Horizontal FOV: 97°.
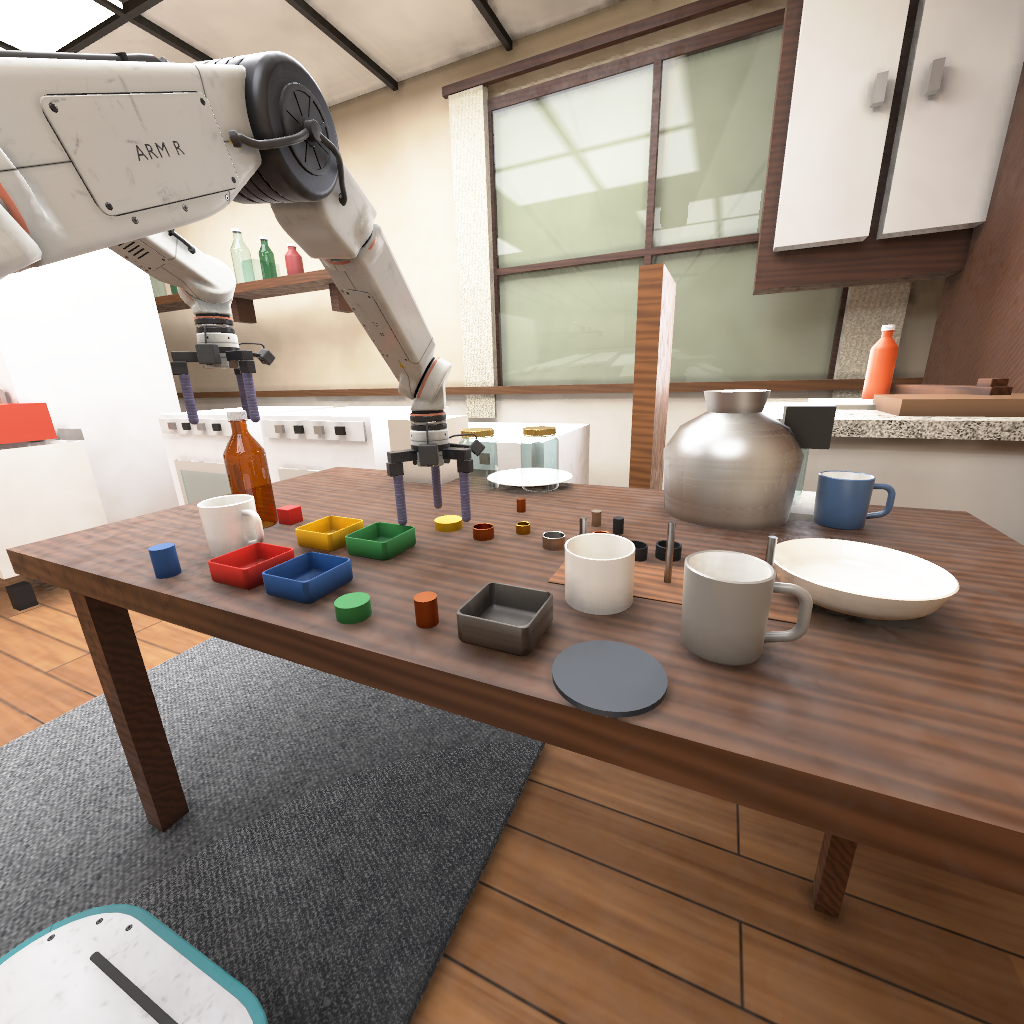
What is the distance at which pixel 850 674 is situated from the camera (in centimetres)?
44.5

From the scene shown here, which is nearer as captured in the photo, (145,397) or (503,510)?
(503,510)

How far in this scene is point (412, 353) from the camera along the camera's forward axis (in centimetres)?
67.6

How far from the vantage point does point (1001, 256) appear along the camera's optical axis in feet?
4.468

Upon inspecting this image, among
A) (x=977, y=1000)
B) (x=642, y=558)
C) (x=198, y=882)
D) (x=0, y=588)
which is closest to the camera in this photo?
(x=642, y=558)

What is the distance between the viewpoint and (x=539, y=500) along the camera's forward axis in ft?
3.592

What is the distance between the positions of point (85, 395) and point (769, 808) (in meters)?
3.494

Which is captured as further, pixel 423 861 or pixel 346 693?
pixel 346 693

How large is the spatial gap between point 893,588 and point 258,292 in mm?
3479

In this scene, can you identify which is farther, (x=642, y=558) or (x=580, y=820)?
(x=580, y=820)

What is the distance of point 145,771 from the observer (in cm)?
102.9

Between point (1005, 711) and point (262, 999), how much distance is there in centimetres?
115.6

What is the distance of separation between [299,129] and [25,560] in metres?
0.949

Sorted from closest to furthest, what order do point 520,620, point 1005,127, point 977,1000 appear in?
point 520,620 < point 977,1000 < point 1005,127

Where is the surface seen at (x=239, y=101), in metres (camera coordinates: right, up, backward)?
(-0.216, 0.325, -0.358)

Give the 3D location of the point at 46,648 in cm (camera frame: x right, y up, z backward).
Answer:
(-195.8, -57.4, -190.0)

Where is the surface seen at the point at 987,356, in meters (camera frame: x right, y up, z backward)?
(1.454, 0.475, -1.381)

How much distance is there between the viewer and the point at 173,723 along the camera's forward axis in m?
1.425

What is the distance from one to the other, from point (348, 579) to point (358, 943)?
739 mm

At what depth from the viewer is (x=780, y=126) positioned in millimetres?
1674

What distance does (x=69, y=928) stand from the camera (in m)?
0.685

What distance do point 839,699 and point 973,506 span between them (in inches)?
40.07

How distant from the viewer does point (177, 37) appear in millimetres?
2136
